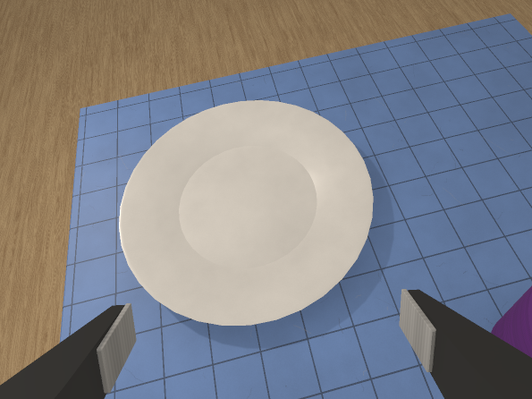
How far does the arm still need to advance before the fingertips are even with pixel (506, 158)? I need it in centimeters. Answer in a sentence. For the fingertips to be even with pixel (506, 158), the arm must advance 19.0 centimeters.
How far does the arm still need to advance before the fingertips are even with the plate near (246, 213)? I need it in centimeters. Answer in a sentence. For the fingertips to be even with the plate near (246, 213), the arm must advance 17.7 centimeters.
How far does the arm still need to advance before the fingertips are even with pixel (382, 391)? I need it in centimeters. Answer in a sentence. For the fingertips to be even with pixel (382, 391), the arm must advance 7.0 centimeters.
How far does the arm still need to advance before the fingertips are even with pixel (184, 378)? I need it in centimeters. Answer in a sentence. For the fingertips to be even with pixel (184, 378), the arm must advance 9.1 centimeters.
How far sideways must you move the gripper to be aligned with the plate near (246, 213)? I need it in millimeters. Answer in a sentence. For the fingers to line up with the plate near (246, 213), the hand should shift 17 millimeters left.
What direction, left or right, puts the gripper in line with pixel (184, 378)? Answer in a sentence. With the gripper as reference, pixel (184, 378) sits to the left.
